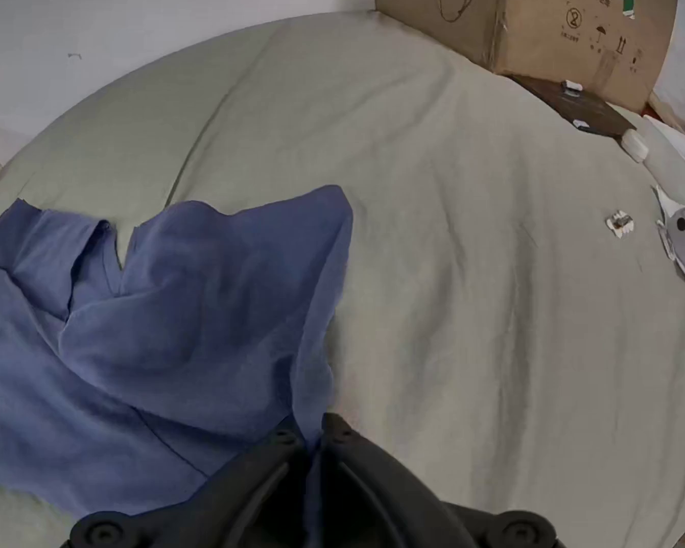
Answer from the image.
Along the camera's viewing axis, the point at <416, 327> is 14.7 centimeters out.
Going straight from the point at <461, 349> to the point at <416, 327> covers 2.7 centimeters.
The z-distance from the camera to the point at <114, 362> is 12.2 centimeters.
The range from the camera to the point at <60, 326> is 14.8 centimeters.
